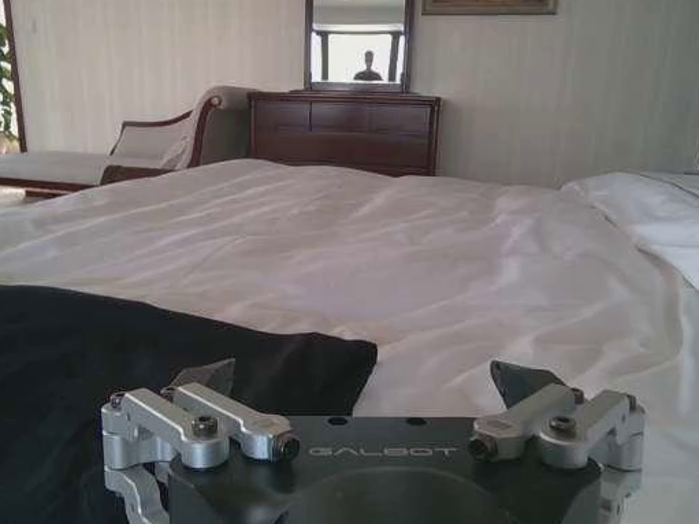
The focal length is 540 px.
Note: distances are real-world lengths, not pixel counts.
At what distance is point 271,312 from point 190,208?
55.1cm

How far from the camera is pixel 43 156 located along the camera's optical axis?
3.615 meters

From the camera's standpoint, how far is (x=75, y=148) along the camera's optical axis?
13.490 feet

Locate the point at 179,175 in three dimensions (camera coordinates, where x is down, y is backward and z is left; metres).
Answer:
(-0.225, -1.383, 0.443)

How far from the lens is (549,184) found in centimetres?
343.8

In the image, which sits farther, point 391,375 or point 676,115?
point 676,115

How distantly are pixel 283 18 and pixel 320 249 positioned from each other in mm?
3197

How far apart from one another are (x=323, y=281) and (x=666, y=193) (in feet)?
2.510

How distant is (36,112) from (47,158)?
82.0 cm

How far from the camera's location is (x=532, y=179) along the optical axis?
347.8 centimetres

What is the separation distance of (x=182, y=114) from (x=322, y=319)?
364.3 centimetres

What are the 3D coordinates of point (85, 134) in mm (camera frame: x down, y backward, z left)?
(-987, -4062, 2047)

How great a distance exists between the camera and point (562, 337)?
541 mm

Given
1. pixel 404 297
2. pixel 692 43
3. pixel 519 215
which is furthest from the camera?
pixel 692 43

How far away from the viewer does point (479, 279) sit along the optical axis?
711 millimetres

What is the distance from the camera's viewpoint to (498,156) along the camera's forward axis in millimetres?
3482

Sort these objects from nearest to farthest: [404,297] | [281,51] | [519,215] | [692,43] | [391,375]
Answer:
[391,375] → [404,297] → [519,215] → [692,43] → [281,51]

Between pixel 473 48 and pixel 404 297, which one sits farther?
pixel 473 48

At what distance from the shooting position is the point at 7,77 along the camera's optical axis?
191.63 inches

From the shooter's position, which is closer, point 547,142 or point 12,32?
point 547,142

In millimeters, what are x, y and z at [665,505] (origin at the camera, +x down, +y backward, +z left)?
(148, -331, -192)

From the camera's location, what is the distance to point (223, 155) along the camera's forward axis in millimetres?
3378

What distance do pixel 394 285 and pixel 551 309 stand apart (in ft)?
0.608
